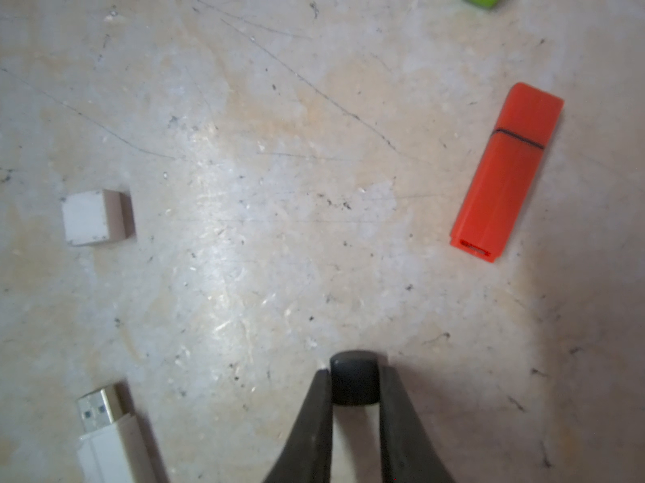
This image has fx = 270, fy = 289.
Prompt: How broad is the orange USB drive near x=532, y=108? Use centimetres.
Response: 1.8

